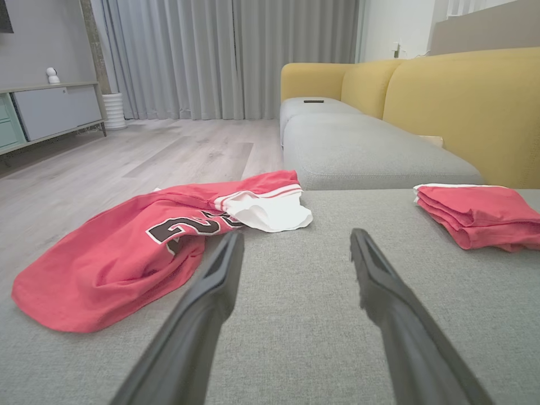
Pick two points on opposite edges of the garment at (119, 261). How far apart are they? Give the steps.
Physical span ≈ 38.7 cm
Opposite edges: (23, 310), (295, 172)
Apparent span = √((295 − 23)² + (310 − 172)²) = 305 px
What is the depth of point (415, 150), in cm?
89.2
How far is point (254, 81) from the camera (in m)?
3.590
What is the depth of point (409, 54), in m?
2.006
